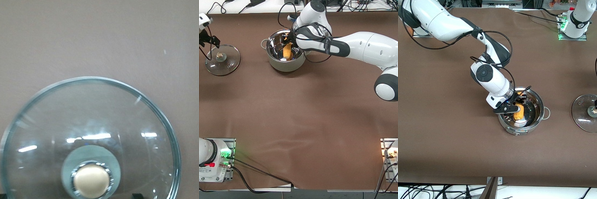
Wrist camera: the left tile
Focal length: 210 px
How broad is the knob near column 89, row 181?
A) 2.4in
B) 1.5in
B
How far off is the knob near column 89, row 181 from whoever took this picture?
A) 8.7in
B) 14.3in
A
